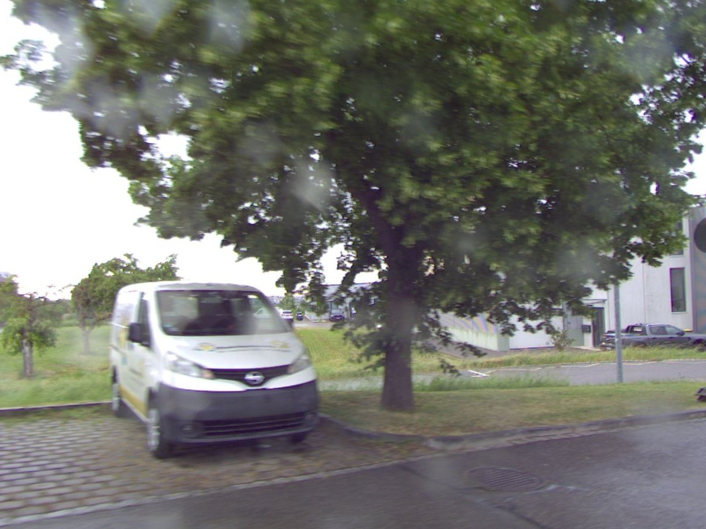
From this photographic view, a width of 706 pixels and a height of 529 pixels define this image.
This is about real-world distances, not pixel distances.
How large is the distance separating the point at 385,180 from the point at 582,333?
37.8 meters

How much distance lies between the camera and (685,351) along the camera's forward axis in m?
23.5

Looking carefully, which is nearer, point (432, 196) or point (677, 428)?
point (432, 196)

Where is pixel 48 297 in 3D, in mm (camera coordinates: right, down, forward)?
(-17530, 1798, 32558)

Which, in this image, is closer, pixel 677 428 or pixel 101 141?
pixel 101 141

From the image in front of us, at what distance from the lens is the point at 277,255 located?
6.47 meters

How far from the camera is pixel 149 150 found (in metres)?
6.85

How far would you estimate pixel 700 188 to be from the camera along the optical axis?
7281 mm

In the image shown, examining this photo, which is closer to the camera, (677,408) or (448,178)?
(448,178)

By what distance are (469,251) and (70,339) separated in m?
44.8

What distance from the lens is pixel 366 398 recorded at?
863 centimetres

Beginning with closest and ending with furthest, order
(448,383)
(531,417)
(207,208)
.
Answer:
(207,208), (531,417), (448,383)

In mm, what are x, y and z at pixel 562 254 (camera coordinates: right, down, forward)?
(2376, -103, 6777)

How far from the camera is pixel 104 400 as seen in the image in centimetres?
829

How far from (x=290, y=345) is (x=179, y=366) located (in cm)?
116

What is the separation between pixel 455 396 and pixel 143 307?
16.7ft

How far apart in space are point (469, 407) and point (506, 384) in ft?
13.3

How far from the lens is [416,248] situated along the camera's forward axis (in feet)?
28.4

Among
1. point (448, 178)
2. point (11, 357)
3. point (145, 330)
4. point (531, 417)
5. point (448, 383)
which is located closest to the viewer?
point (448, 178)

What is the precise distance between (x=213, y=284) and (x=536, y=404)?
16.2 ft

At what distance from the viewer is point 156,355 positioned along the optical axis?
5.58 m

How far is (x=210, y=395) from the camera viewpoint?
17.5 ft

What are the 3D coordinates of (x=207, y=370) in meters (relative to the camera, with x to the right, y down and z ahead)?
(-1.40, 0.98, 5.46)
